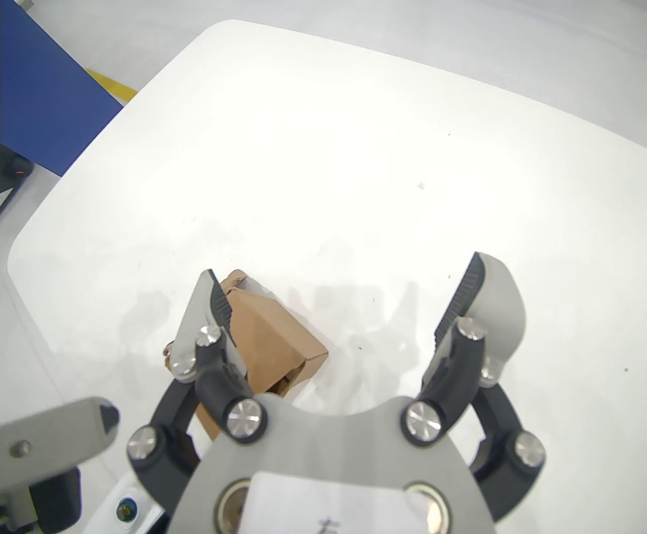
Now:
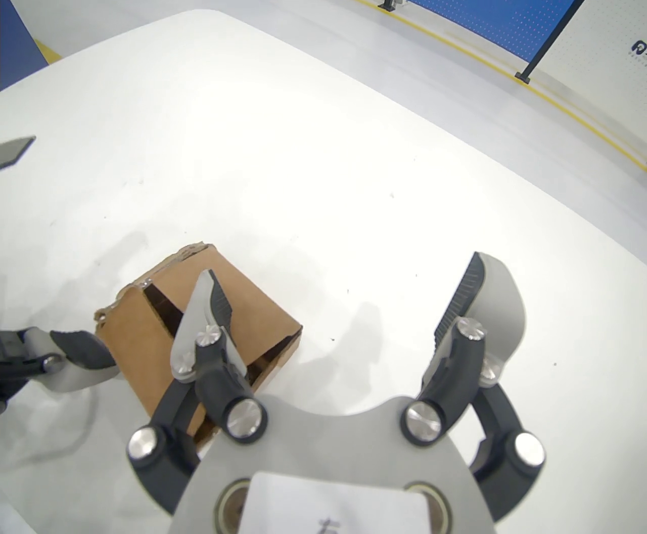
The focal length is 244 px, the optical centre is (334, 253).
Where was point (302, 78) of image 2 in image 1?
[315, 71]
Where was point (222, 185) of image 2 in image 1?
[252, 212]
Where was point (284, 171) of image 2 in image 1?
[305, 184]
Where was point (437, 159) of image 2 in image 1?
[479, 126]
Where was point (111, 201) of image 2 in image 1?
[172, 243]
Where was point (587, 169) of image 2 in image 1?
out of view
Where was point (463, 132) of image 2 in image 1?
[540, 53]
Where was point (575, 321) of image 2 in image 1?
out of view
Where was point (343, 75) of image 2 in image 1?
[359, 52]
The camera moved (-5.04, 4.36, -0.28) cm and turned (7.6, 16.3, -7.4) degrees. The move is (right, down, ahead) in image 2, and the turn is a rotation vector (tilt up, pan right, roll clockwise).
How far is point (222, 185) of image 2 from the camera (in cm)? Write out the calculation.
In image 1: (252, 212)
Lens distortion: small
With the camera's turn undone = (252, 212) rotated by (-7.6, -16.3, 7.4) degrees = (172, 225)
Disparity in x = 172 - 222 = -50 px
Pixels from centre = 172 - 334 = -162 px
Depth = (focal length * move right - pixels from centre * move ahead) / disparity = (244 * (-5.04) - (-162) * (-0.28)) / (-50) = (-1229.76 - 45.36) / (-50) = -1275.12 / (-50) = 25.5 cm
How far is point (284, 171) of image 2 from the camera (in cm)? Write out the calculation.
In image 1: (305, 184)
Lens distortion: small
With the camera's turn undone = (305, 184) rotated by (-7.6, -16.3, 7.4) degrees = (240, 206)
Disparity in x = 240 - 284 = -44 px
Pixels from centre = 240 - 334 = -94 px
Depth = (focal length * move right - pixels from centre * move ahead) / disparity = (244 * (-5.04) - (-94) * (-0.28)) / (-44) = (-1229.76 - 26.32) / (-44) = -1256.08 / (-44) = 28.5 cm
